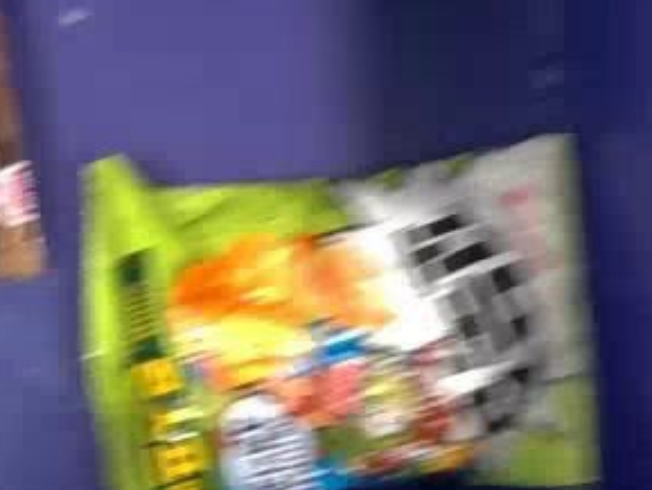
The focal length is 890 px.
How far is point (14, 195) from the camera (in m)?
0.381
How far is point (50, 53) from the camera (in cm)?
41.0
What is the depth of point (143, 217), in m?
0.378
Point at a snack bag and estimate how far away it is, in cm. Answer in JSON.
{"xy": [298, 337], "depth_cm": 38.2}
